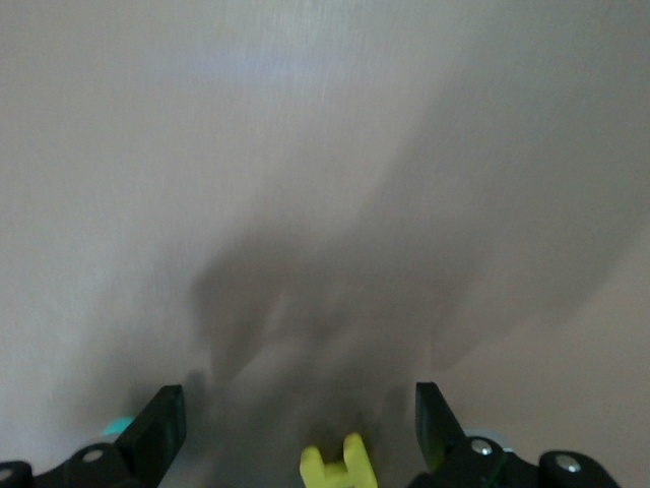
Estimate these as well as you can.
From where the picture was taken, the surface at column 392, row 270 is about 16.1 centimetres away.
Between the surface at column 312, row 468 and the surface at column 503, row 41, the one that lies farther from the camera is the surface at column 312, row 468.
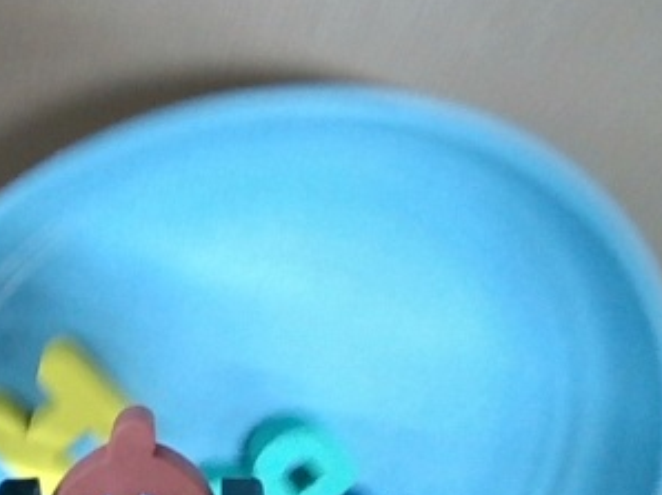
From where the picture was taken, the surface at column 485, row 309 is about 21.6 centimetres away.
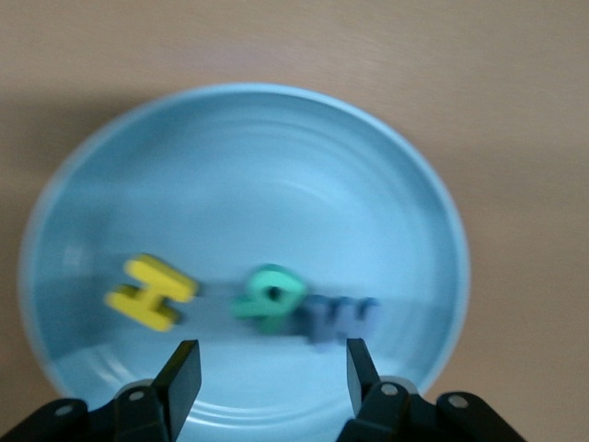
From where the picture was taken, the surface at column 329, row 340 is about 19.0 centimetres away.
